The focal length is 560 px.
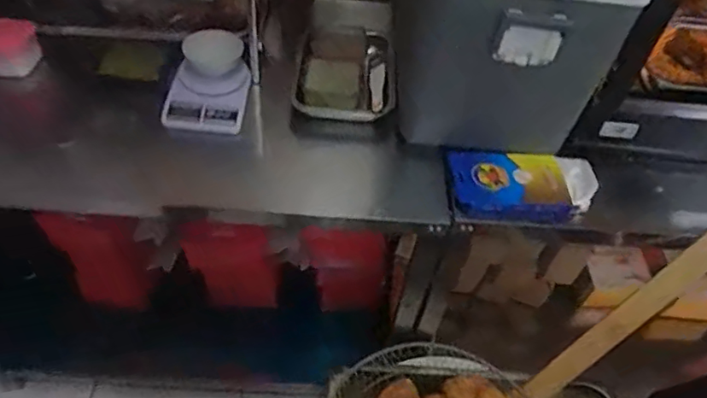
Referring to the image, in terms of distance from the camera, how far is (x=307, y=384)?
4.996 feet

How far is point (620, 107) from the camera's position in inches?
37.56

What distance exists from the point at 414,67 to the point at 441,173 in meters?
0.202

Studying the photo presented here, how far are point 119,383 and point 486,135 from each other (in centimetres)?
125.1

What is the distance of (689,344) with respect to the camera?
1.690m

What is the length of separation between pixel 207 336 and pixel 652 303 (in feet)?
3.722

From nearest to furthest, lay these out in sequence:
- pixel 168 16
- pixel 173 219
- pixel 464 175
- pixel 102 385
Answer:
pixel 464 175, pixel 168 16, pixel 173 219, pixel 102 385

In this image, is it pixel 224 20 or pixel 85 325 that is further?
pixel 85 325

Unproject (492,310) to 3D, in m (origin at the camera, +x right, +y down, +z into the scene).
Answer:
(0.431, 0.346, 1.734)

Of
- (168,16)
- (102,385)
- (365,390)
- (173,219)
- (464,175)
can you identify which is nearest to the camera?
(464,175)

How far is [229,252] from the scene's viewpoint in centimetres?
148.0

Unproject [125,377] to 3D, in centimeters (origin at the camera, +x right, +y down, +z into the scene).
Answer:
(-64.2, 50.5, 157.6)

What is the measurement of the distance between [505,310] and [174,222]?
3.331 ft

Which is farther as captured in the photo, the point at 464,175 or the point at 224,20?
the point at 224,20

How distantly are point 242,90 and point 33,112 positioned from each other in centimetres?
46.3

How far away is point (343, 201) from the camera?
1.155m

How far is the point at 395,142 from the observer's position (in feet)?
3.370

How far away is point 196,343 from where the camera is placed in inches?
62.07

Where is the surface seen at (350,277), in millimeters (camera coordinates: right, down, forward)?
(-8, 206, 1468)

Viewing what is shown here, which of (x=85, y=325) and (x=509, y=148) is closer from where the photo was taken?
(x=509, y=148)

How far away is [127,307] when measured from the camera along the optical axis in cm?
156.4

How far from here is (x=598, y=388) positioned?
1044mm

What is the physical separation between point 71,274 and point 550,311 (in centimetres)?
141.2
